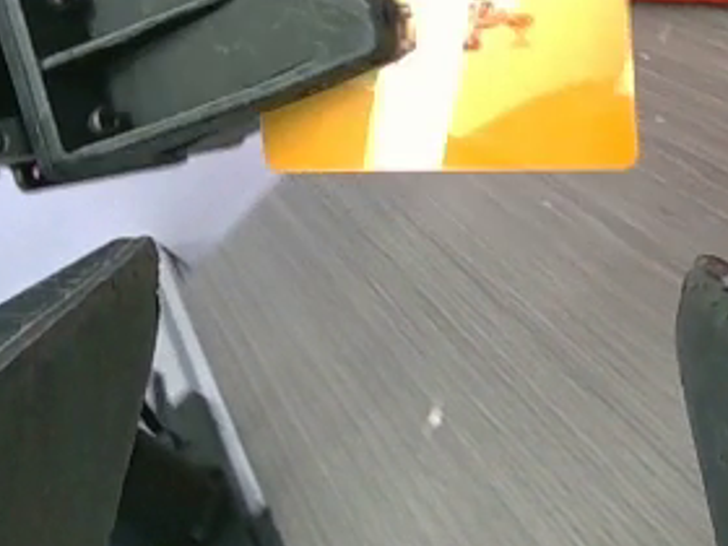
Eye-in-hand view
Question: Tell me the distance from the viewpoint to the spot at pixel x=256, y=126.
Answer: In camera coordinates, the spot at pixel x=256, y=126 has a depth of 23.0 cm.

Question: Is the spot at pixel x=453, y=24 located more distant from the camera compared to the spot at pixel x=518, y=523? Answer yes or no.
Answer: no

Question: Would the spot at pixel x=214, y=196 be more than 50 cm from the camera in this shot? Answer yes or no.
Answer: yes

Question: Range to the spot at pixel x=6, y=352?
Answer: The spot at pixel x=6, y=352 sits 10.5 cm from the camera.

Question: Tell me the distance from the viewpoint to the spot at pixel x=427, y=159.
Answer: Relative to the camera, the spot at pixel x=427, y=159 sits at a depth of 19.0 cm.

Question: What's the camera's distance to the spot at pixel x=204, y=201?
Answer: The distance from the camera to the spot at pixel x=204, y=201 is 84.2 cm.

